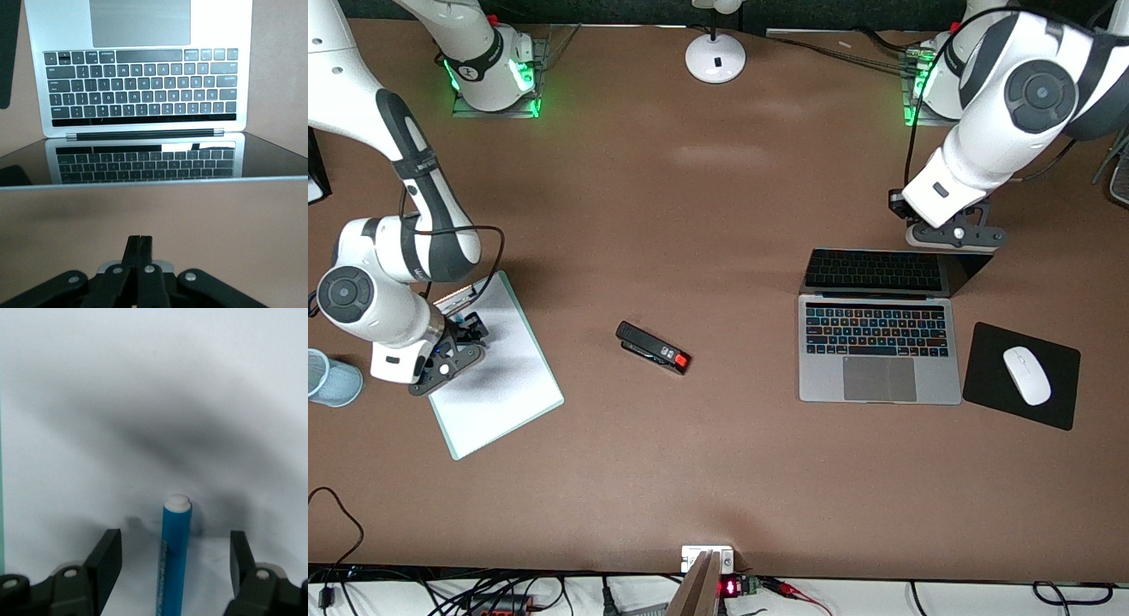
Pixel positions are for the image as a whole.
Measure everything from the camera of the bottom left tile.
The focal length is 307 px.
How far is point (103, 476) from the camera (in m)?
0.180
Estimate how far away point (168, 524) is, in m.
0.173
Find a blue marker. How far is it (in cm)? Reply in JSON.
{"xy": [172, 561], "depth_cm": 17.6}
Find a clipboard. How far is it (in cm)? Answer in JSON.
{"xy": [180, 362], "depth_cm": 16.9}
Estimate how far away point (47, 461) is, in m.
0.179
